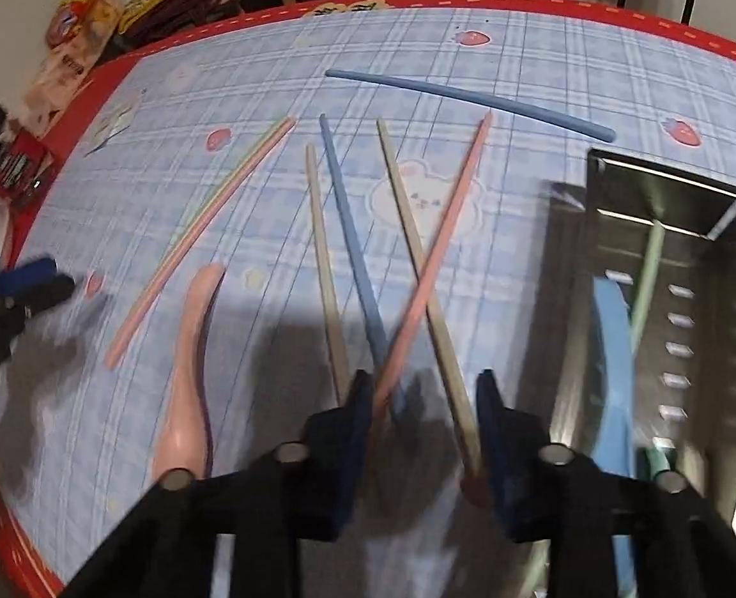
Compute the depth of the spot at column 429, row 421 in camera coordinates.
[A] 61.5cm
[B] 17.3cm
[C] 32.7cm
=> B
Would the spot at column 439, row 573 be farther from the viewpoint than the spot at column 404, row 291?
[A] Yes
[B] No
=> B
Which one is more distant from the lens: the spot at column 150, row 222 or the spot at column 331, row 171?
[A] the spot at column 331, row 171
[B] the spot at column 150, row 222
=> B
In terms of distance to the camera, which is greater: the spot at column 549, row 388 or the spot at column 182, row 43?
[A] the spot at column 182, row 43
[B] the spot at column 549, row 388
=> A
